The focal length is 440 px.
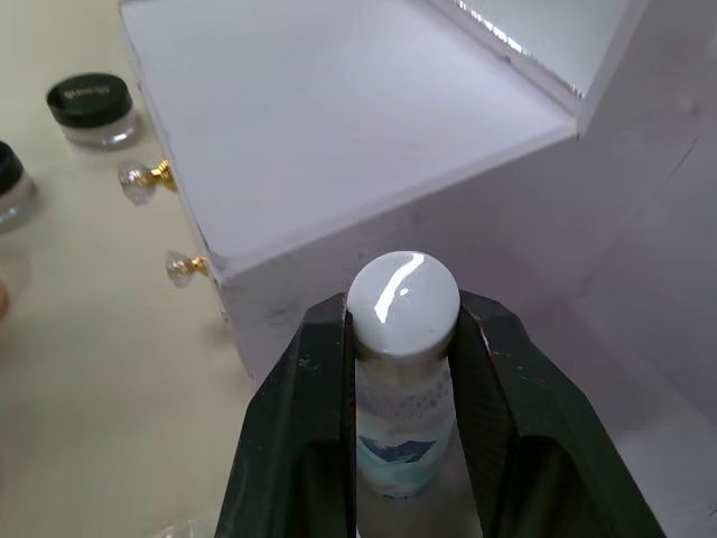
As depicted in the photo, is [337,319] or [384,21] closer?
[337,319]

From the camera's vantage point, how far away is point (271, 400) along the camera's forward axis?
0.216 ft

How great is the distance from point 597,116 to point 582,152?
1.2 cm

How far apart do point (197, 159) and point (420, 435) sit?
3.78 inches

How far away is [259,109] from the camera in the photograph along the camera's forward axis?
139 millimetres

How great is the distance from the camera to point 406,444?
0.12m

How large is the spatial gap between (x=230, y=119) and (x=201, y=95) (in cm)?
1.8

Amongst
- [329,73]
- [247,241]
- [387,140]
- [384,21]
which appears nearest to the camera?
[247,241]

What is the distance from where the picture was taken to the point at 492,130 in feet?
0.44

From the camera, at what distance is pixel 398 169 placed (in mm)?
121

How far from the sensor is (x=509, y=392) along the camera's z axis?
0.208 feet

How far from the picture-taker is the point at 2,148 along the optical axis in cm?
25.9

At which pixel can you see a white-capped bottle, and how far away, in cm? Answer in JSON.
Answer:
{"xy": [402, 293], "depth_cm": 8.7}

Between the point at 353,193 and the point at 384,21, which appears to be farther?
the point at 384,21

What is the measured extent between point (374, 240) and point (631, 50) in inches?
3.07

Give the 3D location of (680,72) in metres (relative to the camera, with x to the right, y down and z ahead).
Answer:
(0.086, -0.052, 0.117)

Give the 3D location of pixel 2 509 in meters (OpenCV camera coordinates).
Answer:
(-0.140, 0.096, 0.170)

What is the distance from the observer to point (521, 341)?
74 mm
